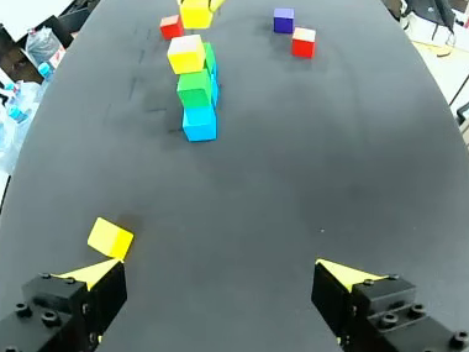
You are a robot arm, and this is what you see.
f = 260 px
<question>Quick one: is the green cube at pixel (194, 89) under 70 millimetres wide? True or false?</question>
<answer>true</answer>
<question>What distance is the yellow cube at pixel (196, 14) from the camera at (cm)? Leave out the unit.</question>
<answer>25.6</answer>
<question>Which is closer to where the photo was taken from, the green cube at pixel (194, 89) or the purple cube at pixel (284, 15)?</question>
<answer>green cube</answer>
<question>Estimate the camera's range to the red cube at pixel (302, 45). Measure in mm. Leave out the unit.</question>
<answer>311</answer>
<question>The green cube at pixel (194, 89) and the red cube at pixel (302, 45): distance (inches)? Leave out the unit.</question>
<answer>6.9</answer>
